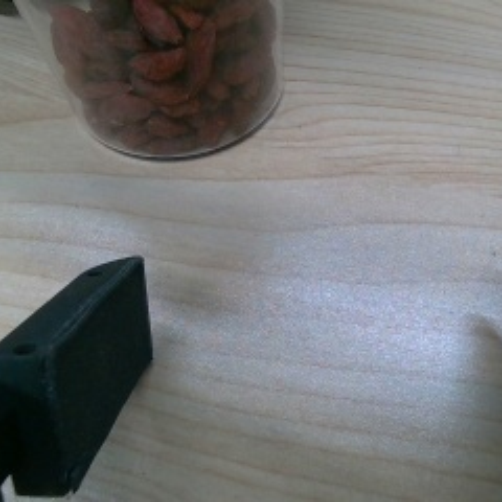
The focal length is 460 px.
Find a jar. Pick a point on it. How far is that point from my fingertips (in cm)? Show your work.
Where the fingertips would meet: pixel (327, 285), depth ≈ 11.2 cm
Jar: pixel (164, 65), depth ≈ 10.2 cm
Forward = object depth - fingertip depth = 10.2 - 11.2 = -1.0 cm
Right of the fingertips ≈ -3.8 cm
Down from the fingertips ≈ -5.0 cm
Total distance = √(forward² + right² + down²) = √((-1.0)² + (-3.8)² + (-5.0)²) = 6.4 cm
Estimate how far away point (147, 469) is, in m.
0.090
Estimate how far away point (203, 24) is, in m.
0.097
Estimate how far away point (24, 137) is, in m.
0.131
